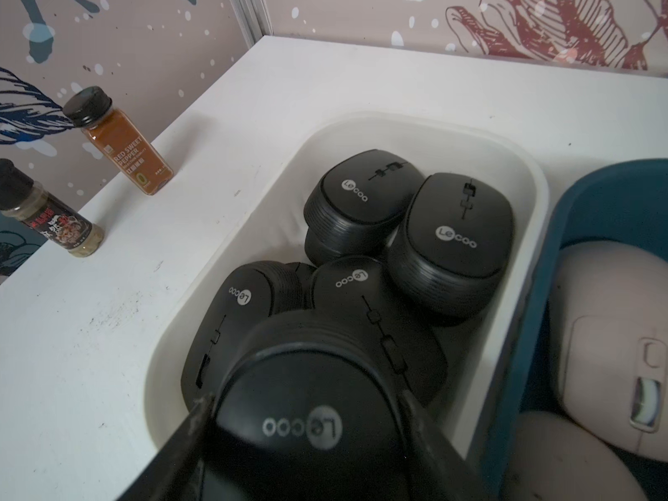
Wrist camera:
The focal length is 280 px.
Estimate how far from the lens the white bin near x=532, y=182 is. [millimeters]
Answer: Looks like 166 millimeters.
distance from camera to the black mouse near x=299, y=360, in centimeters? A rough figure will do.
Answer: Somewhere near 8 centimeters.
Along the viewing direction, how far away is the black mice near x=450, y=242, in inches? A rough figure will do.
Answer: Roughly 6 inches from the viewpoint.
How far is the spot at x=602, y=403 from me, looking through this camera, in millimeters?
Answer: The spot at x=602, y=403 sits about 147 millimeters away.
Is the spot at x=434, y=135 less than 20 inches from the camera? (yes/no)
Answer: Yes.
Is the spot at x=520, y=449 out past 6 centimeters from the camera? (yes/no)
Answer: Yes.
